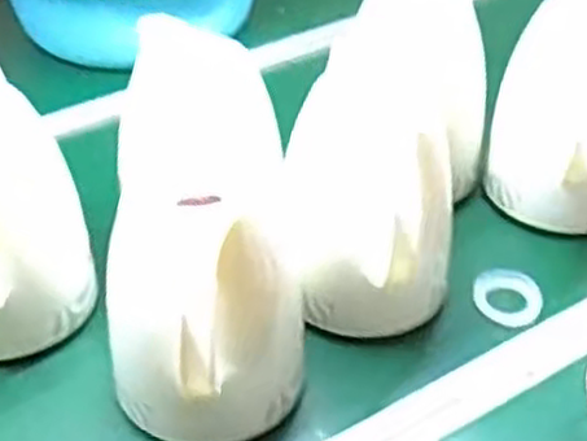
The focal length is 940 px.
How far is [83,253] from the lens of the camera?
32.13 inches

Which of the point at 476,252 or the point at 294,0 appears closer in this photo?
the point at 476,252

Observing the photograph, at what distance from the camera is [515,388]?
789mm

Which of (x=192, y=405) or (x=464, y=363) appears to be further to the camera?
(x=464, y=363)

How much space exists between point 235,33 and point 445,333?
1.894 ft

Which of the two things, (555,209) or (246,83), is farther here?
(555,209)

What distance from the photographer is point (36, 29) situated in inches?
47.32

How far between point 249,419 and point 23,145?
0.924ft

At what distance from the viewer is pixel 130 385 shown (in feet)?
2.38

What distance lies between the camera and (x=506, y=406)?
770 mm

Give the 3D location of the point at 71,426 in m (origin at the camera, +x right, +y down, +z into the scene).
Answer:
(-0.180, 0.166, 0.763)

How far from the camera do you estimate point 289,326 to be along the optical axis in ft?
2.36

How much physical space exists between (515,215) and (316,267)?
10.70 inches

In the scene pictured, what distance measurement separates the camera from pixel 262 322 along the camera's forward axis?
69.3 centimetres

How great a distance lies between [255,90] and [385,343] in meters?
0.25

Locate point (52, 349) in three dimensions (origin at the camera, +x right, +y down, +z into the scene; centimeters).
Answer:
(-21.2, 11.3, 82.6)

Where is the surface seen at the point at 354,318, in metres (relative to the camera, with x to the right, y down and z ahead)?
(0.053, 0.084, 0.812)

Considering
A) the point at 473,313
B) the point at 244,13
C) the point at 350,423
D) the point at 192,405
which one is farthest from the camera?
the point at 244,13

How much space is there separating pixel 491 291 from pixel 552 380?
116mm

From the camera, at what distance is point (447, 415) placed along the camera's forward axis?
2.522 feet

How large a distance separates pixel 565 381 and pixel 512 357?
0.181ft

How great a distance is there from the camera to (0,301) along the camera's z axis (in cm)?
74.1

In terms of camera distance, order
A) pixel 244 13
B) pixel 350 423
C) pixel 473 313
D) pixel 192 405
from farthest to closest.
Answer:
pixel 244 13, pixel 473 313, pixel 350 423, pixel 192 405
